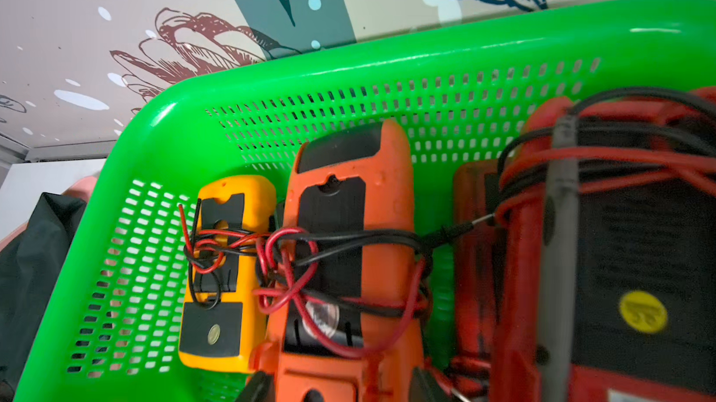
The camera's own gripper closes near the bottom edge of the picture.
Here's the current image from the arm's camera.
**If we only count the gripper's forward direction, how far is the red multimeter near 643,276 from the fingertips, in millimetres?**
20 millimetres

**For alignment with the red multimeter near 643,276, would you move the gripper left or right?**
right

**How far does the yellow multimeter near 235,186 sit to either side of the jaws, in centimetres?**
8.4 centimetres left

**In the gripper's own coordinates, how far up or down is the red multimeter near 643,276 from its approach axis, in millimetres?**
26 millimetres up

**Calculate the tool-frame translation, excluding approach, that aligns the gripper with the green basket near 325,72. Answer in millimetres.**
9 millimetres left, 82 millimetres up

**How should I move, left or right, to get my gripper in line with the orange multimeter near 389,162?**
right

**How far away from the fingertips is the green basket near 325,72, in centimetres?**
15.4 centimetres

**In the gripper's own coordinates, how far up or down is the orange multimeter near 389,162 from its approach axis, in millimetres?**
43 millimetres up

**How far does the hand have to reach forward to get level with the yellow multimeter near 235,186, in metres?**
0.157 metres

